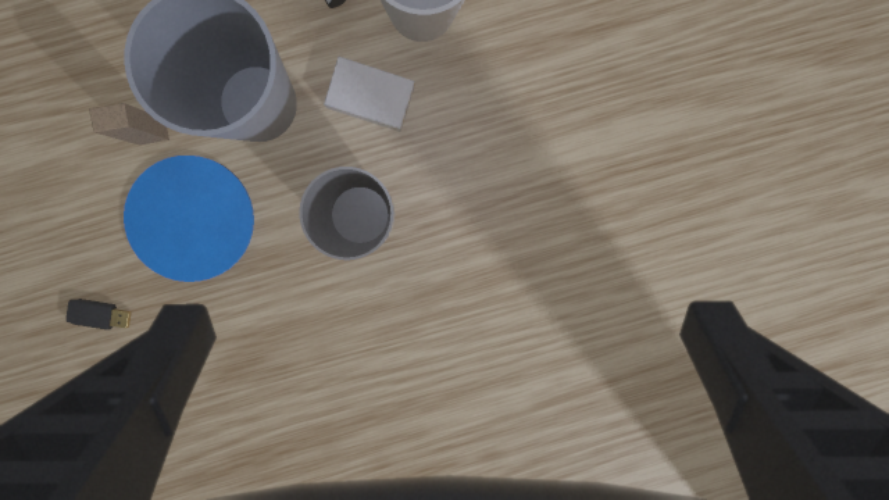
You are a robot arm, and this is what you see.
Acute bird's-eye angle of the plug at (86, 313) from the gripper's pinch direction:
10 deg
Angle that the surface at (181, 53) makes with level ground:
84 deg
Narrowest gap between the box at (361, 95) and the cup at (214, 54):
2.0cm
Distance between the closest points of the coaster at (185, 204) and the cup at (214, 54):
2.4cm
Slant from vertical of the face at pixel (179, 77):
6 deg
